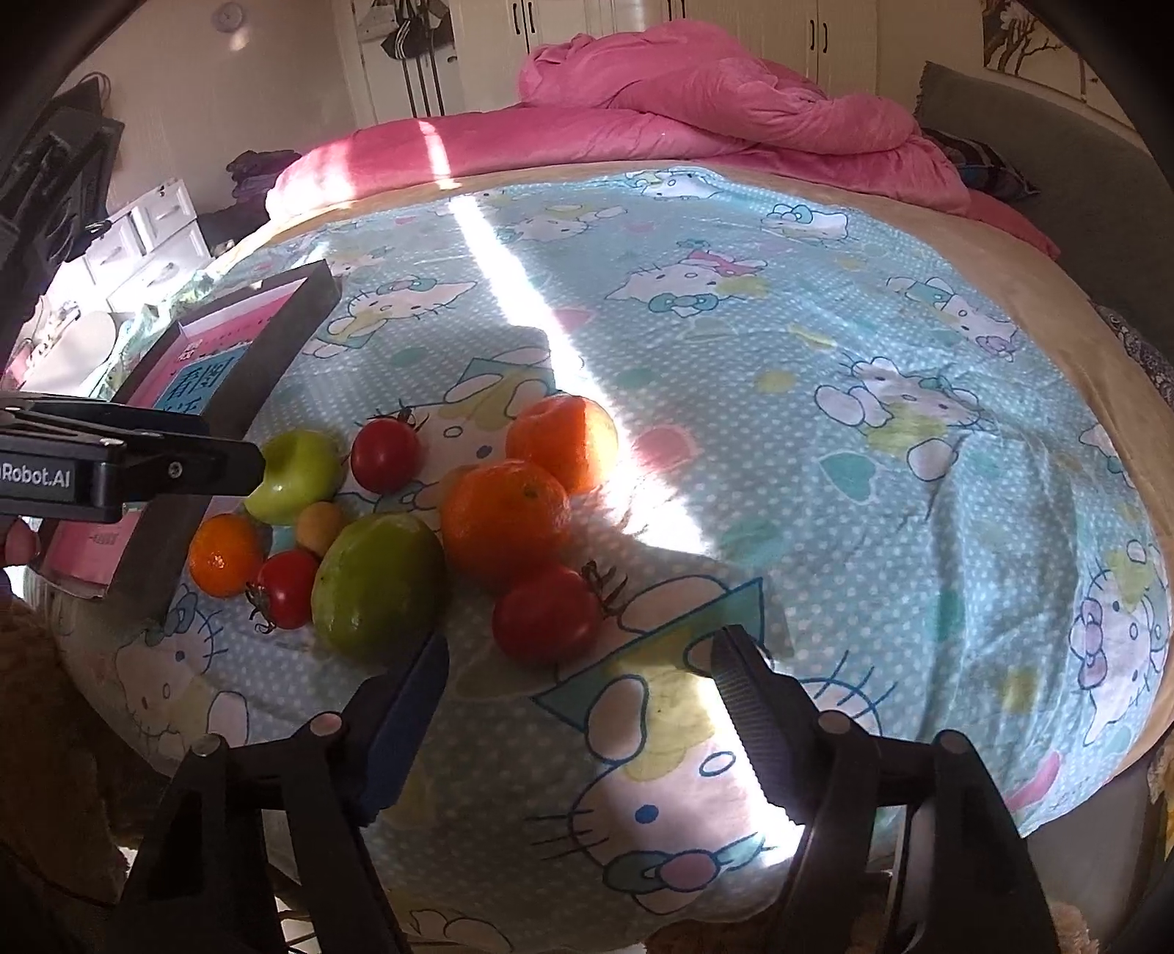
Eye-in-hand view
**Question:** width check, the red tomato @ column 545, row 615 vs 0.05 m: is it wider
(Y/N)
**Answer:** N

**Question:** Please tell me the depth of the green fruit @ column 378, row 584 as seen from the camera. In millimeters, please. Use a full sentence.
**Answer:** The distance between the lens and the green fruit @ column 378, row 584 is 119 mm.

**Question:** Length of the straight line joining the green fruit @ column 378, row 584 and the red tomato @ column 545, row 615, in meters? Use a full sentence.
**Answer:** A straight line from the green fruit @ column 378, row 584 to the red tomato @ column 545, row 615 would be 0.049 m long.

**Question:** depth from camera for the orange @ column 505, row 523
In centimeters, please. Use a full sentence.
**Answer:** Along the camera's viewing axis, the orange @ column 505, row 523 is 12.8 cm out.

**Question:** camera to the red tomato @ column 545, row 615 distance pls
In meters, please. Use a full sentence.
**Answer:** The distance between the lens and the red tomato @ column 545, row 615 is 0.117 m.

